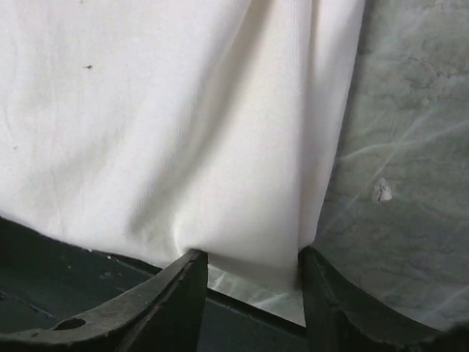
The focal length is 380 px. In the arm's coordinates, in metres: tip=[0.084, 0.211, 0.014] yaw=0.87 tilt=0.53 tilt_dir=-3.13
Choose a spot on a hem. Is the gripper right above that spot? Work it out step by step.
Hem: at (249, 242)
Where the gripper would land: (253, 257)
Offset right in the picture: about 0.000 m
Offset up in the picture: about 0.009 m
Picture right, in the arm's axes = (cos(yaw), sin(yaw)) = (cos(0.87), sin(0.87)) = (0.645, 0.764)
Picture up, in the arm's axes = (-sin(yaw), cos(yaw)) = (-0.764, 0.645)
Move = offset right * picture right + offset up * picture up = 0.000 * (0.645, 0.764) + 0.009 * (-0.764, 0.645) = (-0.007, 0.006) m
Target = tip + move = (0.084, 0.211) + (-0.007, 0.006) = (0.077, 0.217) m
Length of the move = sqrt((-0.007)^2 + 0.006^2) = 0.009 m
Lined up (within 0.02 m)? 0.009 < 0.02, so yes
